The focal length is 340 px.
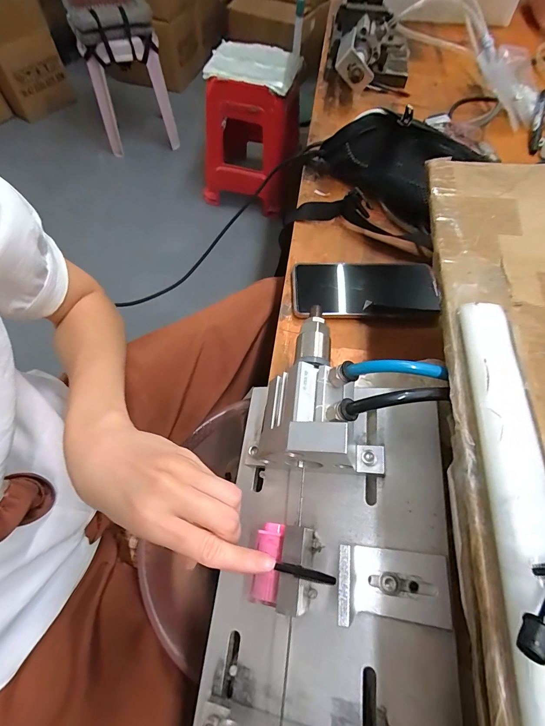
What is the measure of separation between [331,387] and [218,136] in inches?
60.79

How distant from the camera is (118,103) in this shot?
6.148ft

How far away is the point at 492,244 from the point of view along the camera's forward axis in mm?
253

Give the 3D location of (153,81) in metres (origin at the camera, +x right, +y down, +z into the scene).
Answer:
(-0.579, -1.371, 1.650)

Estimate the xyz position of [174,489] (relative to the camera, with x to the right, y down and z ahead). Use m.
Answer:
(-0.060, 0.077, 0.207)

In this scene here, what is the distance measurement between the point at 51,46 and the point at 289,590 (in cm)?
282.1

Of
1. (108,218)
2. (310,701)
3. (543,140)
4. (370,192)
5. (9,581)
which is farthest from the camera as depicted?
(108,218)

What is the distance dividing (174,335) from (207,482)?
272mm

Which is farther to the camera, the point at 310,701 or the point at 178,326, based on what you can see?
the point at 178,326

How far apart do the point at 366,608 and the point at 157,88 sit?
220.2cm

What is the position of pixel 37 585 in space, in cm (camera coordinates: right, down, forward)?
(-21.6, 20.5, 31.2)

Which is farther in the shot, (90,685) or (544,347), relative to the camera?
(90,685)

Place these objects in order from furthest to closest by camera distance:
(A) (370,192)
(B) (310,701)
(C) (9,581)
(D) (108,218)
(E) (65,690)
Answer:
(D) (108,218) → (A) (370,192) → (E) (65,690) → (C) (9,581) → (B) (310,701)

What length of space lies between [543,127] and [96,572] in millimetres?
900

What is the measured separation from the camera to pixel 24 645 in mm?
314

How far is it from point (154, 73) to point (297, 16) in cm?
94.2

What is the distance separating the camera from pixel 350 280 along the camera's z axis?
398 mm

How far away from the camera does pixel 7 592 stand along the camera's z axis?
291 millimetres

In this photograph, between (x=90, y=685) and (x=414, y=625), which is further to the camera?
(x=90, y=685)

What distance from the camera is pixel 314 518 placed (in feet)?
0.828

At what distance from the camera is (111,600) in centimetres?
39.1

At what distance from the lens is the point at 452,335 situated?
0.208m

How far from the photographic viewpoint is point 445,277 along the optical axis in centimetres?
23.5
